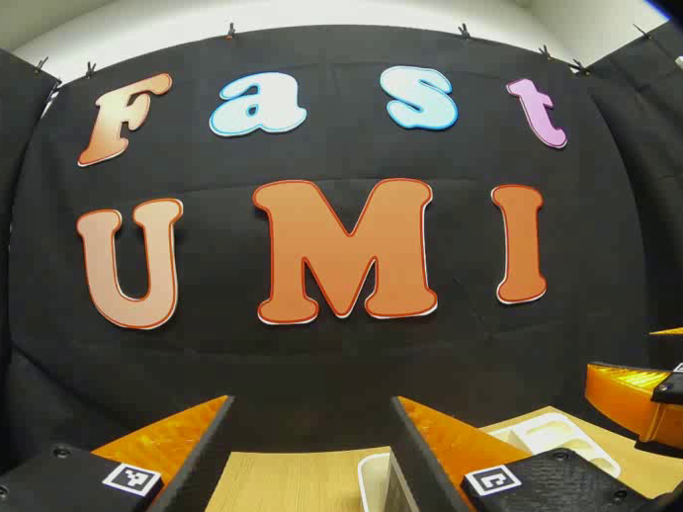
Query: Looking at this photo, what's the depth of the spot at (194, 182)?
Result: Depth: 64.5 centimeters.
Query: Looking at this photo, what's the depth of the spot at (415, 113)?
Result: Depth: 71.3 centimeters.
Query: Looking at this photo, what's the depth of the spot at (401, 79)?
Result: Depth: 72.0 centimeters.
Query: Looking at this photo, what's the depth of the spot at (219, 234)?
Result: Depth: 64.4 centimeters.
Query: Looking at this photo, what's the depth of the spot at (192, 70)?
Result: Depth: 66.2 centimeters.
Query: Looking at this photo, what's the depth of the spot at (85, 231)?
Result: Depth: 60.3 centimeters.
